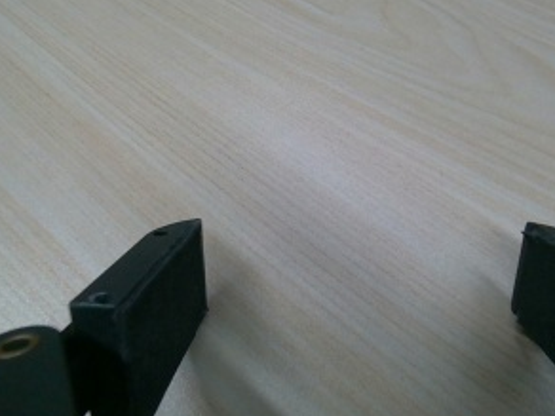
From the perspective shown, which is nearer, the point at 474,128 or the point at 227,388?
the point at 227,388

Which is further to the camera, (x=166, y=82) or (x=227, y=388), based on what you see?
(x=166, y=82)

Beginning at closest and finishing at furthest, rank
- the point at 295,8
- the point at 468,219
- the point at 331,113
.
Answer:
the point at 468,219 < the point at 331,113 < the point at 295,8

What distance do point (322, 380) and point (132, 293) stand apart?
50 millimetres

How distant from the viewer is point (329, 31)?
15.2cm

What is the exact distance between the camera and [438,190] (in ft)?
0.37

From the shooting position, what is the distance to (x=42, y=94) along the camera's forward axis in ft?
0.48

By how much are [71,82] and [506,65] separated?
0.15 meters

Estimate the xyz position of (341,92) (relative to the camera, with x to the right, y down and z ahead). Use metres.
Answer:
(0.021, -0.039, 0.136)

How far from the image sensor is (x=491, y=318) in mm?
95

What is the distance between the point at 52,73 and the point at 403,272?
0.445 ft

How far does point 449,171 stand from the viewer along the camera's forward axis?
117 millimetres

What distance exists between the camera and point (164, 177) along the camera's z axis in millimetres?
124

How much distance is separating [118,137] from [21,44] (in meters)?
0.06

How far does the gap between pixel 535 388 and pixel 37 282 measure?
12.2 cm

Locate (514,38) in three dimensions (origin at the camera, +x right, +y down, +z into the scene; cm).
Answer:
(8.7, -6.2, 14.4)

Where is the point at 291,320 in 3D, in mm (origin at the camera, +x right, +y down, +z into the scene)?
(4, 27, 99)

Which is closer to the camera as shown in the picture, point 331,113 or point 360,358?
point 360,358

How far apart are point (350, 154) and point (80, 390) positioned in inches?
3.51

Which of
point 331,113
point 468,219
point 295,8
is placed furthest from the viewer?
point 295,8

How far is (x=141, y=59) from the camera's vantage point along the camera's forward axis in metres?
0.15

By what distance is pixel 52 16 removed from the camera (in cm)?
16.8

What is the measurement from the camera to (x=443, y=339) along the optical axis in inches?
3.68
